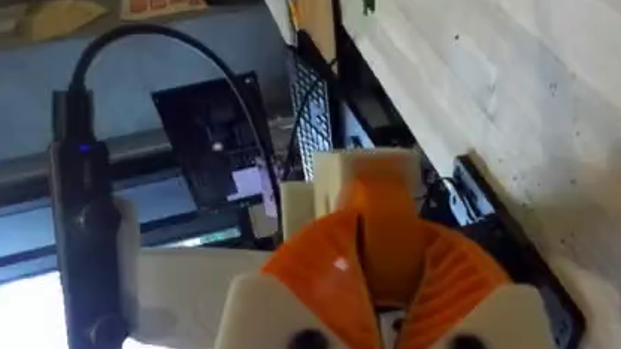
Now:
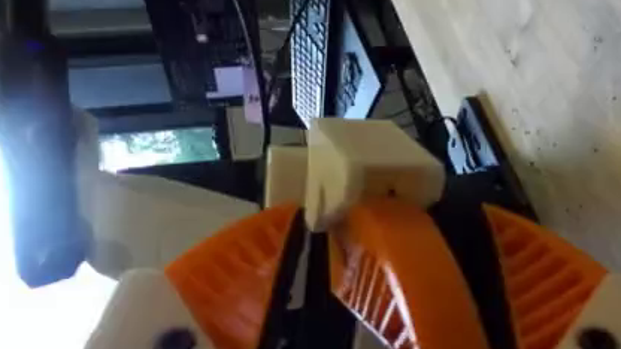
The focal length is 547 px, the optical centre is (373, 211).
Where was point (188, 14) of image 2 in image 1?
[203, 126]
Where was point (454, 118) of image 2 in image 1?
[451, 177]
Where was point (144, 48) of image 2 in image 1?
[165, 164]
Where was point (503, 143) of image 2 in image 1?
[497, 192]
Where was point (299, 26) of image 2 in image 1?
[303, 120]
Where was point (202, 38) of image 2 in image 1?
[217, 146]
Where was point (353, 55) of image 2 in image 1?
[356, 139]
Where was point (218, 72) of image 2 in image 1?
[236, 175]
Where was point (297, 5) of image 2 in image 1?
[299, 102]
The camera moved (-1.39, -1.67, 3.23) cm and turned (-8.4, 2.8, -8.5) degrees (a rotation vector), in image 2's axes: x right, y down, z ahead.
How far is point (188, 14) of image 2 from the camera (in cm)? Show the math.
Same point in image 1: (203, 126)
Lens distortion: small
With the camera's turn undone = (203, 126) rotated by (8.4, -2.8, 8.5) degrees = (188, 11)
Parallax in y = 11 - 14 = -3 px, too small to triangulate
Estimated depth ≈ 190.6 cm
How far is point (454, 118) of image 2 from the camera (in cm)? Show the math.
Same point in image 1: (451, 177)
Lens distortion: small
With the camera's turn undone = (451, 177) rotated by (8.4, -2.8, 8.5) degrees = (435, 106)
Parallax in x = 435 - 454 = -19 px
Pixels from centre = 435 - 373 = 62 px
Depth = (focal length · move right - pixels from centre · move ahead) / parallax = (547 · (-1.39) - 62 · 3.23) / (-19) = (-760.33 - 200.26) / (-19) = -960.59 / (-19) = 50.6 cm
